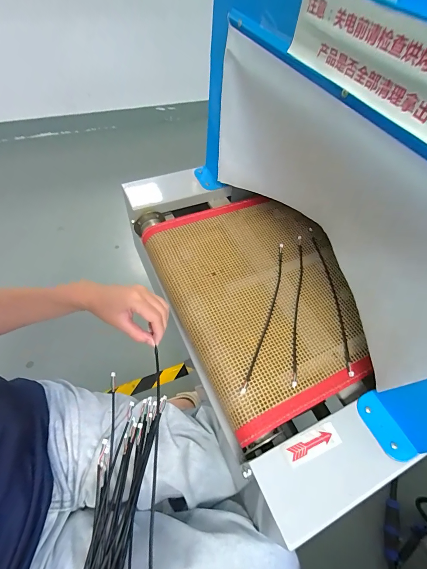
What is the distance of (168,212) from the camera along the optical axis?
2.006ft

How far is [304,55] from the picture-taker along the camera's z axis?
1.000 feet

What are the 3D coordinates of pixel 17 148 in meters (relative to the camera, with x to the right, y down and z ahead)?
(-1.280, -0.890, 1.896)

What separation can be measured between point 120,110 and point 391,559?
99.19 inches

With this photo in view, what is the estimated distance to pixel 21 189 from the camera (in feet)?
6.563

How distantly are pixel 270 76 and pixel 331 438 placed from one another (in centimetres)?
45.4

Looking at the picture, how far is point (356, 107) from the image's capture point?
269 millimetres

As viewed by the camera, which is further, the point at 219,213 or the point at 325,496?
the point at 219,213

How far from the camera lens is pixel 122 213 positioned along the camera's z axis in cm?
226.3

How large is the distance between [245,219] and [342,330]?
0.277 metres

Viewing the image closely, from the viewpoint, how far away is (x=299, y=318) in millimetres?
460

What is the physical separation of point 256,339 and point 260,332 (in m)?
0.015

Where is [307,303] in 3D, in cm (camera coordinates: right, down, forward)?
(15.5, 3.1, 48.0)

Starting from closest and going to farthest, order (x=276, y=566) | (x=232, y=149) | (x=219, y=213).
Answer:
(x=276, y=566) → (x=232, y=149) → (x=219, y=213)

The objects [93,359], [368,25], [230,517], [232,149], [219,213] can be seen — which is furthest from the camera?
[93,359]

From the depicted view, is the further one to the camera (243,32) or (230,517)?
(230,517)

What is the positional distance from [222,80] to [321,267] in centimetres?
35.4

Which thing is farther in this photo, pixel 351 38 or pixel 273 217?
pixel 273 217

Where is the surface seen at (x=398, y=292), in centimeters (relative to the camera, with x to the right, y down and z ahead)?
(21.2, 0.9, 33.3)

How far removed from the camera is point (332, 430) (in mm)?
351

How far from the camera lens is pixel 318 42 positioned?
0.942 feet

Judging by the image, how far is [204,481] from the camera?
46.0cm

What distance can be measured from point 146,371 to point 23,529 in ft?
2.671
